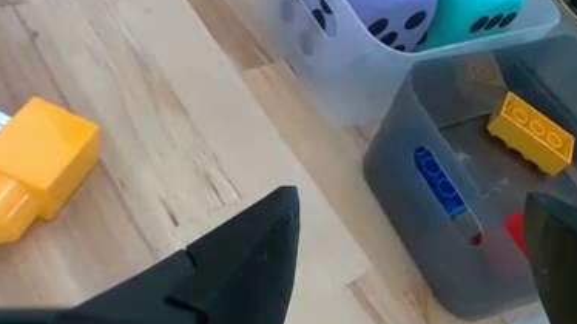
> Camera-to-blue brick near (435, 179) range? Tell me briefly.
Roughly 25.3 cm from the viewpoint.
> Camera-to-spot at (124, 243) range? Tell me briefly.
Roughly 25.3 cm from the viewpoint.
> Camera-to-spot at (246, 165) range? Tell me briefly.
Roughly 29.5 cm from the viewpoint.
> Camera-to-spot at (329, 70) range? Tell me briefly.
Roughly 30.9 cm from the viewpoint.
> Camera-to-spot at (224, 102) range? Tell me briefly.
Roughly 31.4 cm from the viewpoint.
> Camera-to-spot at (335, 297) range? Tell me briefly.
Roughly 26.9 cm from the viewpoint.
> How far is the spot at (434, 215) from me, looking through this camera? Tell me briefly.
Looks like 26.4 cm.
